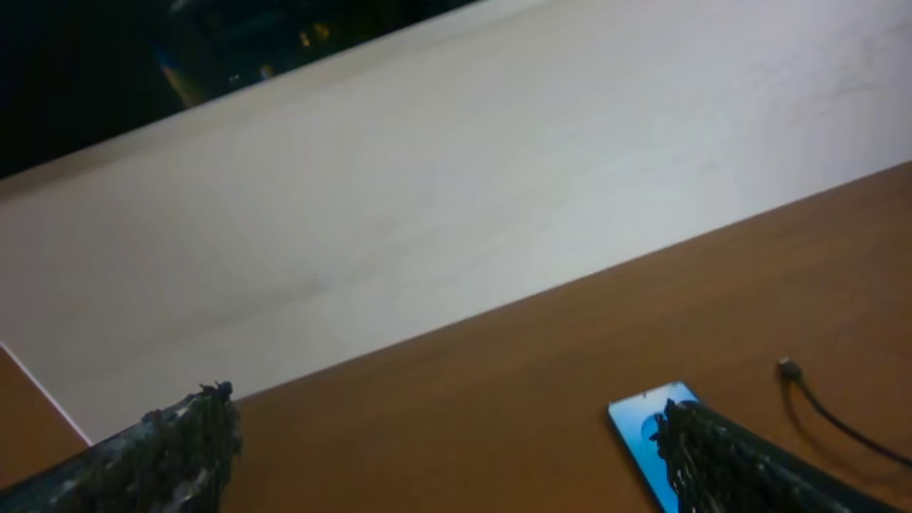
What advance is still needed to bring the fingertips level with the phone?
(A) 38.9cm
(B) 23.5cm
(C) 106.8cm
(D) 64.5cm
(B)
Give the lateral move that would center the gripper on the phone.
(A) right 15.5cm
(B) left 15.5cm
(A)
